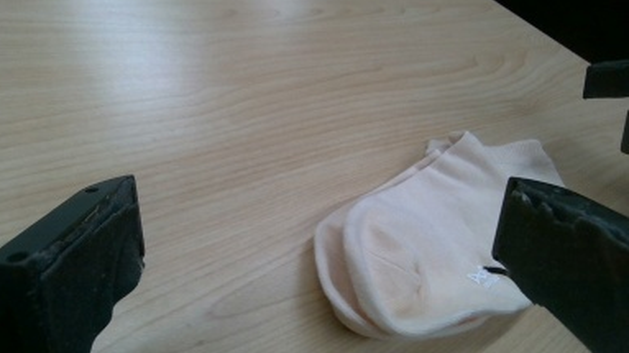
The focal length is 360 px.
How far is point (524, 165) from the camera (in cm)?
23.0
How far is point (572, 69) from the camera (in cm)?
41.5
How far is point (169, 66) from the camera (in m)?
0.228
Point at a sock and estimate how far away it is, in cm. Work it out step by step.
Pixel: (419, 227)
Endpoints: (423, 168), (479, 323)
Span in the image = sqrt((479 - 423)^2 + (323 - 168)^2) = 165 px
Physical span: about 8.7 cm
Depth = focal length * physical span / span in the image = 360 * 8.7 / 165 = 19.0 cm
